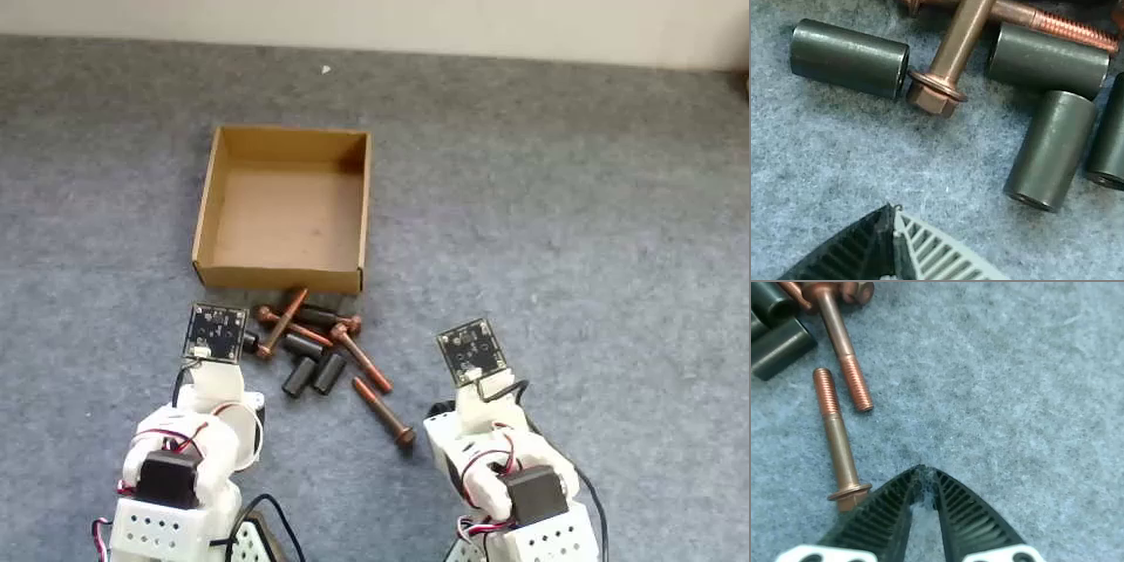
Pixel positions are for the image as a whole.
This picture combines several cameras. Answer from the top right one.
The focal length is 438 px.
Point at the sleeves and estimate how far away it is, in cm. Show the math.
Position in the image: (849, 58)
Edges: (840, 86), (854, 31)
Size in the image = sqrt((854 - 840)^2 + (86 - 31)^2) = 57 px
Actual size: about 1.7 cm
Depth = focal length * actual size / size in the image = 438 * 1.7 / 57 = 13.1 cm
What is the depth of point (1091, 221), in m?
0.137
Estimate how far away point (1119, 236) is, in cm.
13.7
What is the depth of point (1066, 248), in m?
0.136
